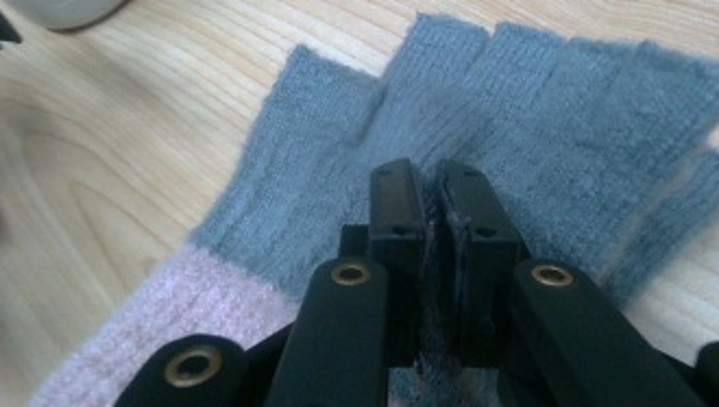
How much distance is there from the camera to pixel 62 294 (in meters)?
0.156

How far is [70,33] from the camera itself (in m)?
0.212

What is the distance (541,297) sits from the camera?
0.217ft

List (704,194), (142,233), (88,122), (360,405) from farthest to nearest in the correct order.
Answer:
(88,122)
(142,233)
(704,194)
(360,405)

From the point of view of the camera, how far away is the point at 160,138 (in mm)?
176

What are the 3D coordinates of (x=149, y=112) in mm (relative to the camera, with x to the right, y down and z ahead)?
(-81, -35, 183)

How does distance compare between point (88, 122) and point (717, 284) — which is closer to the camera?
point (717, 284)

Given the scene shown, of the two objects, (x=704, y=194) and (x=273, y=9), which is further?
(x=273, y=9)

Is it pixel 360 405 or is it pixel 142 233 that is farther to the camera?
pixel 142 233

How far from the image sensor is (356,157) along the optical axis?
0.112 m

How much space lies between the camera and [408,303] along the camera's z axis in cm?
7.8

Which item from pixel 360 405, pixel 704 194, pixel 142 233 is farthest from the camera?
pixel 142 233

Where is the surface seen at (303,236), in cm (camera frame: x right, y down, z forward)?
(-1.2, 0.7, 10.7)

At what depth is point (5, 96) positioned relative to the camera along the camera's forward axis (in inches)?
7.97

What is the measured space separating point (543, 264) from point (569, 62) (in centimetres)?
6.6

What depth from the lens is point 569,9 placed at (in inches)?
6.49

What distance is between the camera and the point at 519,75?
11.7 centimetres

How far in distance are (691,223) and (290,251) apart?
0.087 metres

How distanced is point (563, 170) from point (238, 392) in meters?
0.078

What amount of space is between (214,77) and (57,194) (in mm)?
71

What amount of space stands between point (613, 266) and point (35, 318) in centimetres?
16.7

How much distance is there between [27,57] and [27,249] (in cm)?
9.8

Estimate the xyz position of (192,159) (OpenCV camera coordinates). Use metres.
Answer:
(-0.059, -0.016, 0.169)
